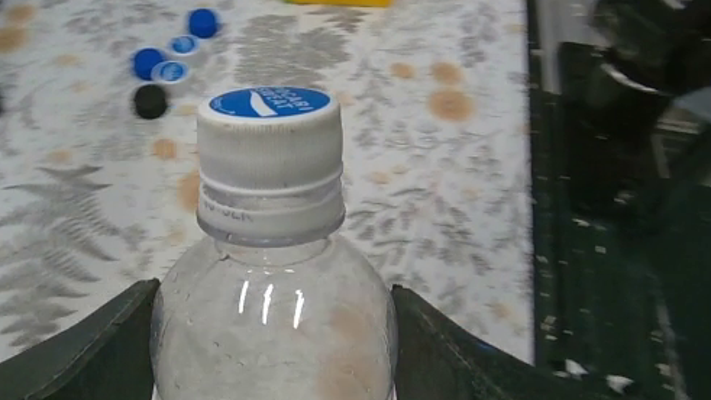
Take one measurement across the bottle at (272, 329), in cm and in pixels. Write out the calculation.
Real size: about 5.5 cm
Endpoints: (152, 329), (394, 329)
Apparent size = 394 - 152 = 242 px
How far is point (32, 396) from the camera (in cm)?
7.8
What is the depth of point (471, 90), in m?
0.49
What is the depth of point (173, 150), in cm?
44.4
